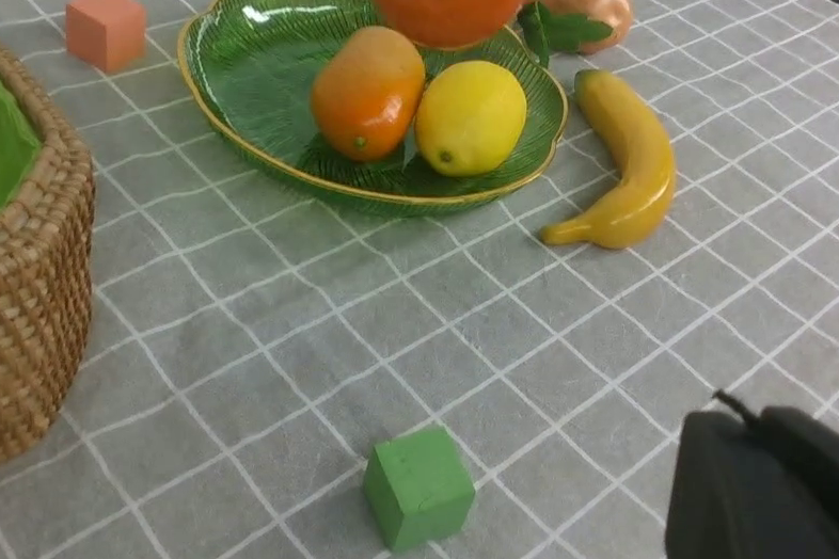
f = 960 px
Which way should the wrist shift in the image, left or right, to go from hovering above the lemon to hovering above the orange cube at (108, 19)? Left.
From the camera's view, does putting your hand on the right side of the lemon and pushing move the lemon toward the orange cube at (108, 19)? Yes.
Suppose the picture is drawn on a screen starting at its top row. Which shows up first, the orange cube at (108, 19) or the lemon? The orange cube.
